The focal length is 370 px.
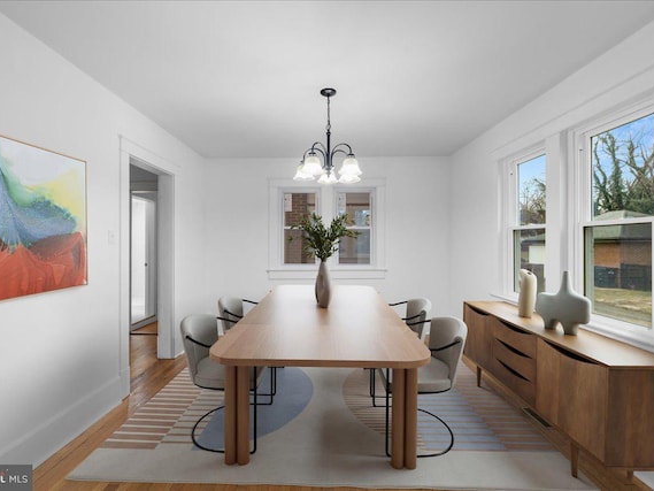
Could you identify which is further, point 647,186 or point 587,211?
point 587,211

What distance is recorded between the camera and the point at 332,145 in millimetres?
4787

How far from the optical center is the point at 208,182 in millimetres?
5614

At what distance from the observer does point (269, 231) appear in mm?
5603

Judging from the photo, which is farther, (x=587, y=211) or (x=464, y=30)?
(x=587, y=211)

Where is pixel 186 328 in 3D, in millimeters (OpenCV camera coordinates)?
(-990, 583, 2624)

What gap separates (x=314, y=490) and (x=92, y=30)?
2.93 meters

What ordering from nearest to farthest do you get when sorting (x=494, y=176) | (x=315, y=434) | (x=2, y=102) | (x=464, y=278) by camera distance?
(x=2, y=102) < (x=315, y=434) < (x=494, y=176) < (x=464, y=278)

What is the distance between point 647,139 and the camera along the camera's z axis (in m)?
2.38

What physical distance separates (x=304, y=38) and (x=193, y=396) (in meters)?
3.00

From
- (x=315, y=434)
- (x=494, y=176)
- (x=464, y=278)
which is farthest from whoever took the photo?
(x=464, y=278)

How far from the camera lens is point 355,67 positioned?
8.78ft

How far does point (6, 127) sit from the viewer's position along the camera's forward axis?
2086 millimetres

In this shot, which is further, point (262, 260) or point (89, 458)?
point (262, 260)

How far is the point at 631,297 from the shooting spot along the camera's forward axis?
2479 millimetres

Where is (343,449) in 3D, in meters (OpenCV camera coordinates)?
(0.10, 1.33, 2.46)

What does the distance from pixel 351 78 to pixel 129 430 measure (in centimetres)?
307

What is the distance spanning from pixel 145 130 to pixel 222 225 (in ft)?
6.82

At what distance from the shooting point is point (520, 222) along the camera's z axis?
154 inches

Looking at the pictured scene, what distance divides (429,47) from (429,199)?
10.9 ft

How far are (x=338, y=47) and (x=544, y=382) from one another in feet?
8.23

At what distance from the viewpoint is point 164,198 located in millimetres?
4439

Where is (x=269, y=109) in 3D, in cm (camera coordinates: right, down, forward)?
(-55, -129, 354)
